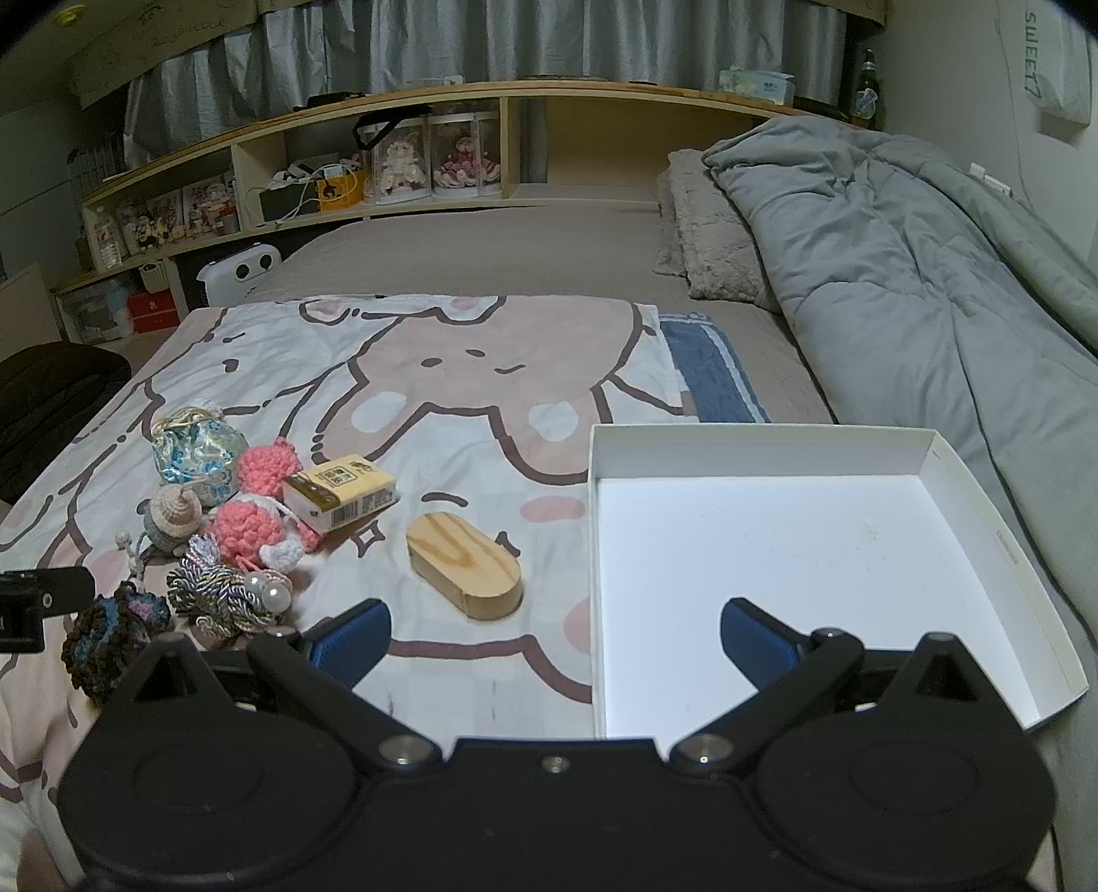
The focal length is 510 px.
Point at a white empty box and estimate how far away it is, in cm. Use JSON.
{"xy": [989, 543], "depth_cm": 28.9}
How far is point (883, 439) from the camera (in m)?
0.38
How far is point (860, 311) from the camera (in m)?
0.50
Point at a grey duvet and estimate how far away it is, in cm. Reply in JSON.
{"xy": [927, 275], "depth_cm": 49.7}
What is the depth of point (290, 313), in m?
0.63
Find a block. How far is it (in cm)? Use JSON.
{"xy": [464, 567], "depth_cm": 31.7}
